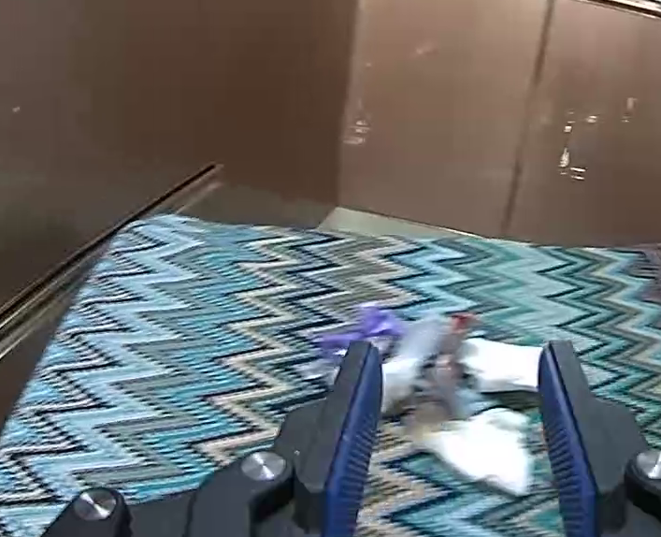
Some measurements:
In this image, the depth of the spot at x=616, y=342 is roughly 46.2 cm.
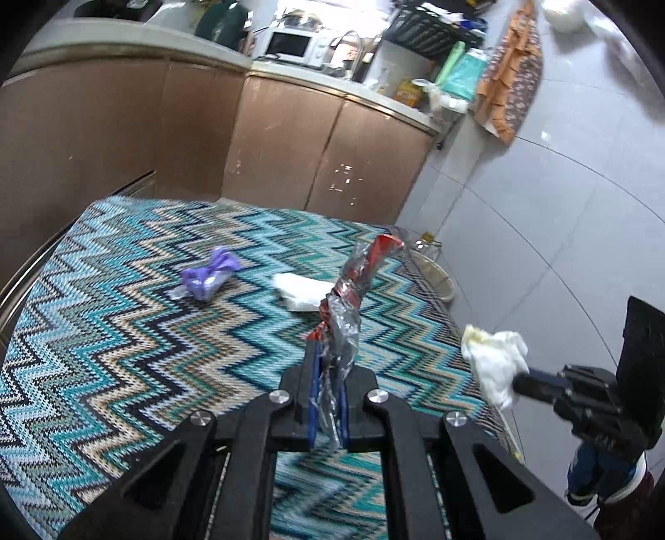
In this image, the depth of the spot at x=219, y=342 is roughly 21.6 cm.
